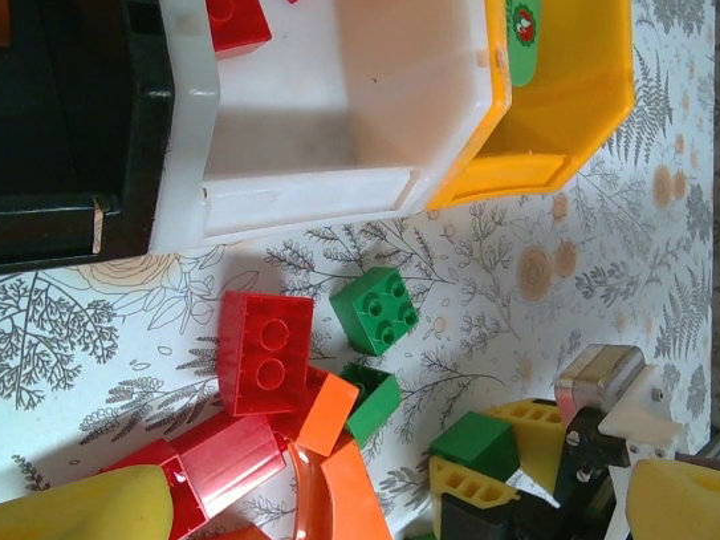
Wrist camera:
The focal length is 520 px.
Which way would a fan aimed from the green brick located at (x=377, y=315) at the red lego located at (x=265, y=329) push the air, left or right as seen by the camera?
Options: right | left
left

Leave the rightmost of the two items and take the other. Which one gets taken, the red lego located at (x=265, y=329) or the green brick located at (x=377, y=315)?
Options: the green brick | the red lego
the red lego

